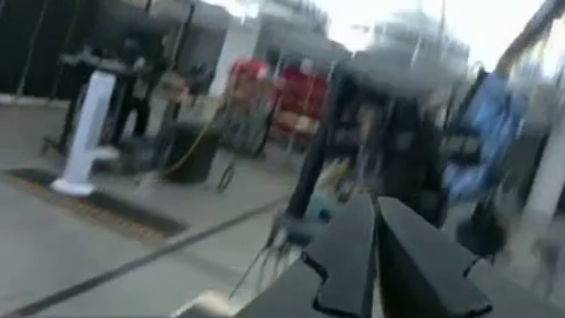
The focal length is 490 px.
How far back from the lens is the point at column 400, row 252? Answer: Close to 79 millimetres.
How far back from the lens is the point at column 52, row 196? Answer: Close to 3490 millimetres.
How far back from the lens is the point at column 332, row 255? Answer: Close to 75 millimetres.
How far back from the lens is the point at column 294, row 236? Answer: Close to 1166 millimetres.
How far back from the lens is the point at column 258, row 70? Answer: Close to 4963 millimetres.
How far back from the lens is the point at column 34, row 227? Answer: Close to 2978 millimetres.
